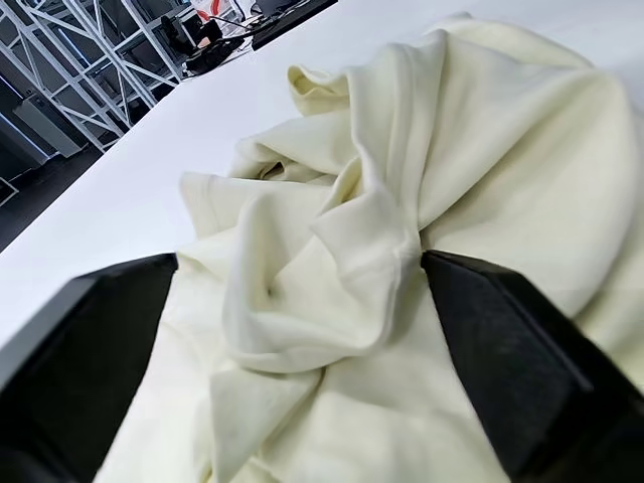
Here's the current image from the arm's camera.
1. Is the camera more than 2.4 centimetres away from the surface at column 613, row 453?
Yes.
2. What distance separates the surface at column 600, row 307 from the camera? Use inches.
Approximately 3.2 inches.
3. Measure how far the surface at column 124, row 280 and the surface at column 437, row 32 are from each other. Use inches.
Best guess: 5.7 inches.
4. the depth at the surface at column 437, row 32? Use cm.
About 12.5 centimetres from the camera.
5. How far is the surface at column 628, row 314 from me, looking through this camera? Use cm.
7.7 centimetres from the camera.
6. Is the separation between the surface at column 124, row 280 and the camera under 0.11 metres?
Yes.
